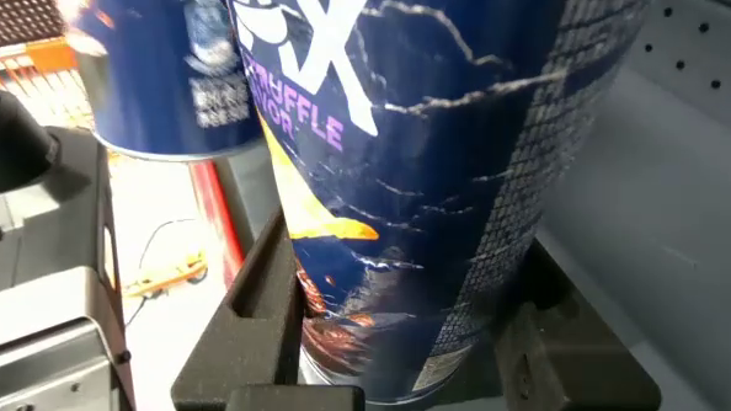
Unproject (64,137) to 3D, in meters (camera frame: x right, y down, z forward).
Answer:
(-0.345, -0.078, 0.456)

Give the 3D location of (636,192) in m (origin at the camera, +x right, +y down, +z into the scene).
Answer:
(0.153, -0.007, 0.226)

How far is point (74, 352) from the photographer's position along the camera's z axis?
337 millimetres

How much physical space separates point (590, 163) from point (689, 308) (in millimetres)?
95

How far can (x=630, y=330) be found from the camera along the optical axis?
0.18 meters

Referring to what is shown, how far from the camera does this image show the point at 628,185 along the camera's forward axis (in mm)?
230

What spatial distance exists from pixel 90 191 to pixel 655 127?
20.25 inches

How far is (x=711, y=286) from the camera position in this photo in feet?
0.62

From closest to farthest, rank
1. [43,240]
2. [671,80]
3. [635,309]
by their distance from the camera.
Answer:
[635,309], [671,80], [43,240]

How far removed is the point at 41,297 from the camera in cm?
34.6

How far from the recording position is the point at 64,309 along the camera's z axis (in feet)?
1.12

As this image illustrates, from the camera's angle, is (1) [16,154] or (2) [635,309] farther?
(1) [16,154]

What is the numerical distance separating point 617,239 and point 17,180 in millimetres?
519

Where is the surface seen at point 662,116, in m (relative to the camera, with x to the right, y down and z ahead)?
(0.193, -0.058, 0.260)

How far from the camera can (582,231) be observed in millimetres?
214

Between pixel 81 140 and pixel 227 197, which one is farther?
pixel 81 140

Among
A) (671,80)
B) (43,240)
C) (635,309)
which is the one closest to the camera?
(635,309)

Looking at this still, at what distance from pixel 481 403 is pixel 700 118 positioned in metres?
0.23

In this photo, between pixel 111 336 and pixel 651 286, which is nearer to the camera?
pixel 651 286

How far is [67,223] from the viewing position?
1.316 feet

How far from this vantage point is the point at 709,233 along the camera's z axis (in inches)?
8.19

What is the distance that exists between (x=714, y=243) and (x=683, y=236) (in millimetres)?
14

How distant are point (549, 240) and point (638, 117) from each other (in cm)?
11.9
